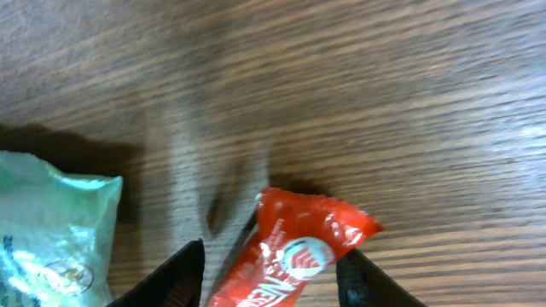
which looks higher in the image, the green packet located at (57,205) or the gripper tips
the green packet located at (57,205)
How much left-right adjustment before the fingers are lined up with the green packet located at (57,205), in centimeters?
left 5.2 cm
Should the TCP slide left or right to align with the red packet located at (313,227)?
right
